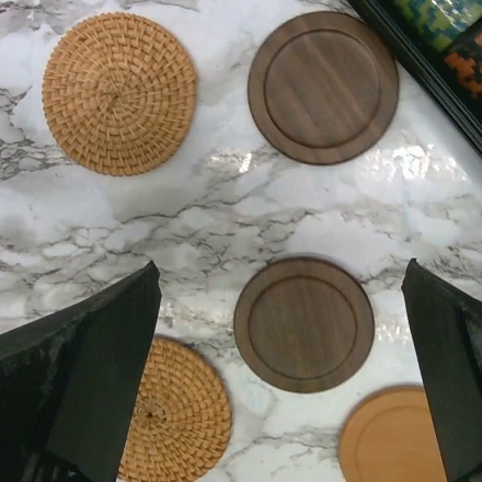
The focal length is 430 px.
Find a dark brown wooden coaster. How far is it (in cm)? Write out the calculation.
Pixel: (323, 73)
Edges: (275, 32), (370, 146)
Span in pixels = √((370 − 275)² + (146 − 32)²) = 148 px
True span ≈ 8.9 cm
Distance = focal length × true span / span in pixels = 430 × 8.9 / 148 = 25.9 cm
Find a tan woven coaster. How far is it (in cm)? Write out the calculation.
Pixel: (118, 81)
Edges: (119, 13), (119, 174)
Span in pixels = 174 − 13 = 161 px
True span ≈ 9.8 cm
Distance = focal length × true span / span in pixels = 430 × 9.8 / 161 = 26.2 cm
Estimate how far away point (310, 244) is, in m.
0.27
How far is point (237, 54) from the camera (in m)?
0.26
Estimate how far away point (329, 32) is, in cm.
25.3
